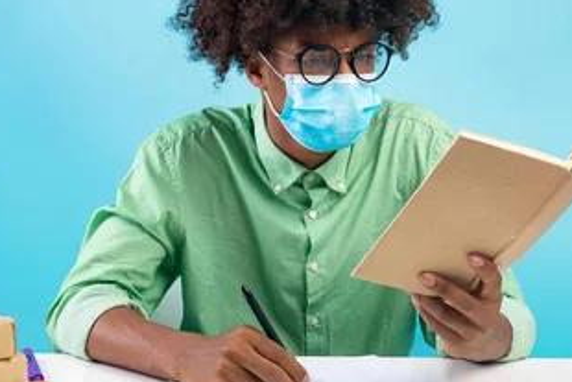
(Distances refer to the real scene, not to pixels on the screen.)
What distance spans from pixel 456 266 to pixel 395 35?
75 centimetres

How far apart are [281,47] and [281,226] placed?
0.33 meters

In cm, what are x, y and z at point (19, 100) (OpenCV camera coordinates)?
(-79, -27, 315)

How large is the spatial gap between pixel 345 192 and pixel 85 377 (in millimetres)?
663

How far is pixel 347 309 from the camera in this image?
2.00m

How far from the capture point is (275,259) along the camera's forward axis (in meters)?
2.00

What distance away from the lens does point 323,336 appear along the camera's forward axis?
2007mm

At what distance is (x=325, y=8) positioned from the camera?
6.16ft

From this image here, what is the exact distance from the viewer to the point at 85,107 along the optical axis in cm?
318

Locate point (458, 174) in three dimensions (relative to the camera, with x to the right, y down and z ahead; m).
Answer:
(0.20, -0.02, 1.26)

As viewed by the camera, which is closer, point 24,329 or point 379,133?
point 379,133

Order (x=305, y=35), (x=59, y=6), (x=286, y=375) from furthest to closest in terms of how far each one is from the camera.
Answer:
1. (x=59, y=6)
2. (x=305, y=35)
3. (x=286, y=375)

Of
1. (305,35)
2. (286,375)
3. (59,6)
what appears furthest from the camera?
(59,6)

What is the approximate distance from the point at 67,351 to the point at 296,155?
58 cm

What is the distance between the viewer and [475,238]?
1.38m

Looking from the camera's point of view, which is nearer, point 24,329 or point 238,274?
point 238,274

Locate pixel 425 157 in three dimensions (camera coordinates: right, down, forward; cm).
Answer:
(27, -6, 207)

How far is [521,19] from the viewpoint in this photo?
125 inches

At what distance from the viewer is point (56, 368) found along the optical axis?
1.62m

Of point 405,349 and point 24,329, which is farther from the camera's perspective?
point 24,329

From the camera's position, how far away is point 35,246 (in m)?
3.21

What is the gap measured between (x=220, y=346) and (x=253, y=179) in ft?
2.02

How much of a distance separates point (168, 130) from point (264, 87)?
207 mm
